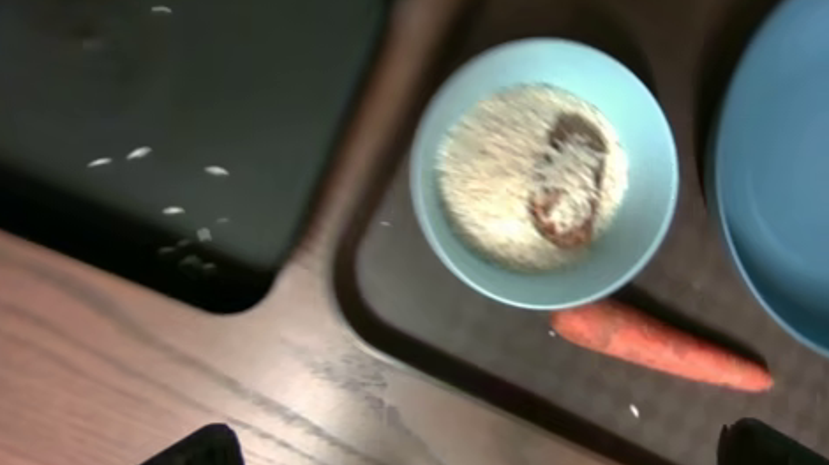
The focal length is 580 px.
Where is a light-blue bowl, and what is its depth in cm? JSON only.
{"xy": [554, 62], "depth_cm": 26.9}
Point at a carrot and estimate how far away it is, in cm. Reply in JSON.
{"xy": [605, 326], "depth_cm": 28.4}
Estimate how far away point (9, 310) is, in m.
0.287
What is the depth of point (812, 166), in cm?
31.5
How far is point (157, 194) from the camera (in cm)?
28.7
